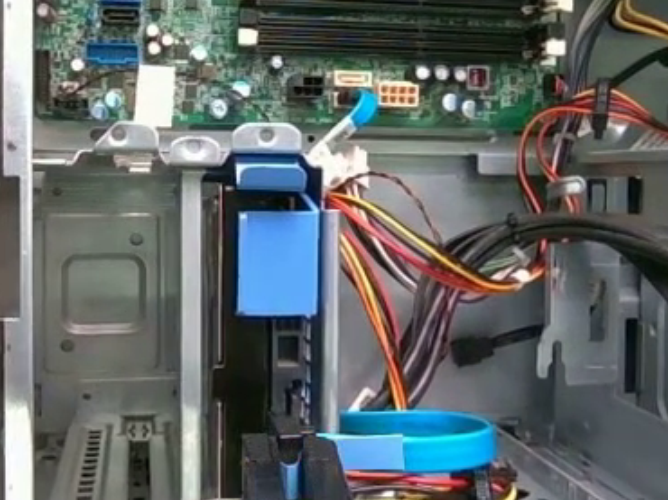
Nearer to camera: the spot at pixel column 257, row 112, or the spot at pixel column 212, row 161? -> It looks like the spot at pixel column 212, row 161 is nearer.
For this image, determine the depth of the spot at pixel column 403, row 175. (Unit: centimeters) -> The spot at pixel column 403, row 175 sits about 34.4cm away.
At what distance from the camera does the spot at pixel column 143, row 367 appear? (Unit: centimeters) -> I'd estimate 32.2cm.
